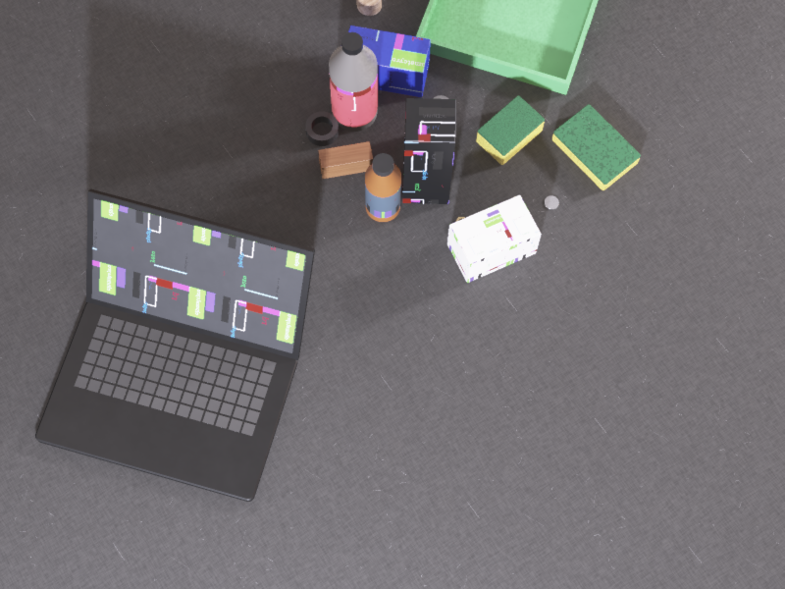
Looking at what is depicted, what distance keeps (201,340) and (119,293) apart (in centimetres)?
13.4

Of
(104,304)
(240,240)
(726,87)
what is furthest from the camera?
(726,87)

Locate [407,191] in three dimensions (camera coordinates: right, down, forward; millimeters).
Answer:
(22, -150, 2052)

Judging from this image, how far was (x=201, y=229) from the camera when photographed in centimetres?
188.8

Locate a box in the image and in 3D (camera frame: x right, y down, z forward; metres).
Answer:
[429, 150], at (0.051, -0.197, 1.924)

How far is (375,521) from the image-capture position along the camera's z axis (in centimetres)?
192.2

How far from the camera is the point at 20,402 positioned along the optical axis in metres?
1.976

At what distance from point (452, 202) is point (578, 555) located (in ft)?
1.803

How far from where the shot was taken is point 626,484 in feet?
6.375

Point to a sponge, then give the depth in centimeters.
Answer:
[596,146], 209.8 centimeters

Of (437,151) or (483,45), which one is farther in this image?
(483,45)

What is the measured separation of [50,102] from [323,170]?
17.34 inches

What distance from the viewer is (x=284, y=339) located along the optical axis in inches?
77.62

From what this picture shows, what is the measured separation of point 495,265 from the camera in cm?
203.0

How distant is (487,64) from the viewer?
7.059 ft

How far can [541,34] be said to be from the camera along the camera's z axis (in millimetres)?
2190

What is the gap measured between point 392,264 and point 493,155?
0.232 meters

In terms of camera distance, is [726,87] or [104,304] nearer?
[104,304]

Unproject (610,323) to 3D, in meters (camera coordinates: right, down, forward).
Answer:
(0.316, 0.042, 2.026)
